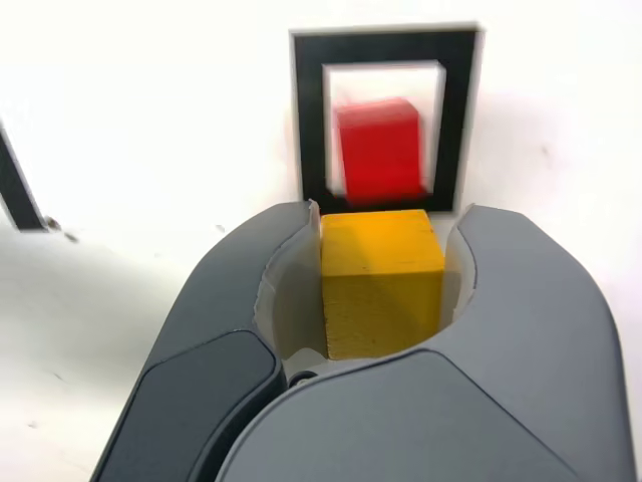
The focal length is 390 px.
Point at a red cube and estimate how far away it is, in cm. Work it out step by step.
Location: (380, 148)
Opposite edges: (342, 155), (422, 146)
Apparent size = √((422 − 342)² + (155 − 146)²) = 81 px
Actual size ≈ 3.8 cm
Distance = focal length × actual size ÷ apparent size = 390 × 3.8 ÷ 81 = 18.3 cm
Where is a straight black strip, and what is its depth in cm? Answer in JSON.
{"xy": [18, 188], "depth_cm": 24.0}
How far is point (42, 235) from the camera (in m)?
0.26
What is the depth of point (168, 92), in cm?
21.2
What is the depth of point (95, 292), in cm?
27.9
